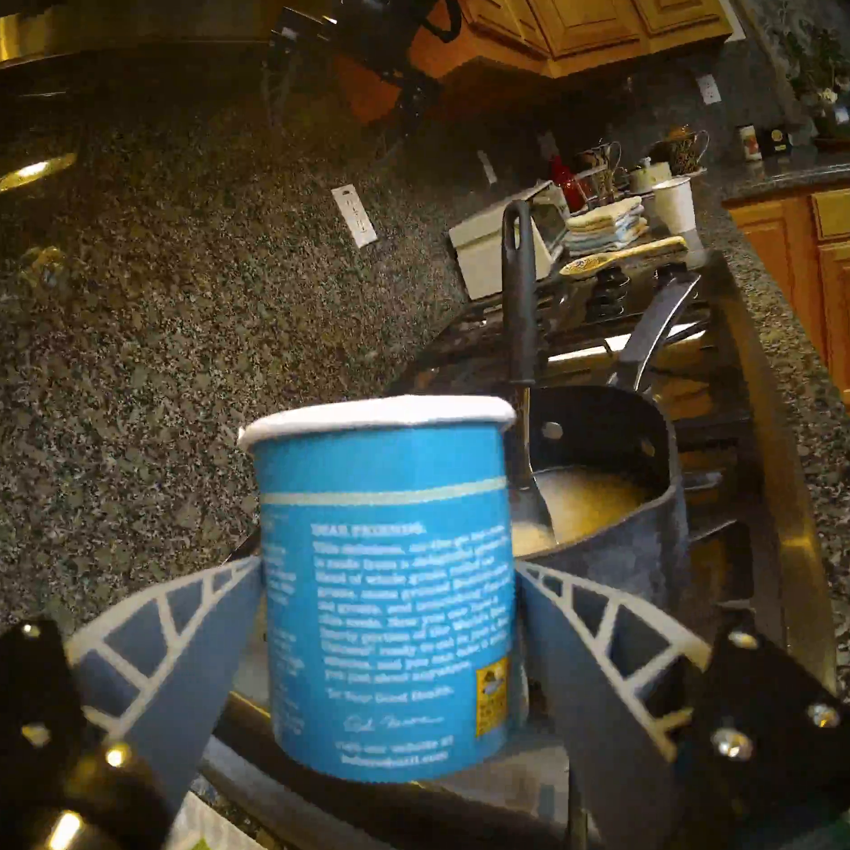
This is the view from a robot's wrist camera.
> Which sits in front relative to the camera, the blue cup or the speckled granite backsplash @ 51,361? Answer in a sentence.
The blue cup is in front.
> I'm curious how wide the blue cup is. (in cm) Tell me briefly.
Maybe 5.7 cm.
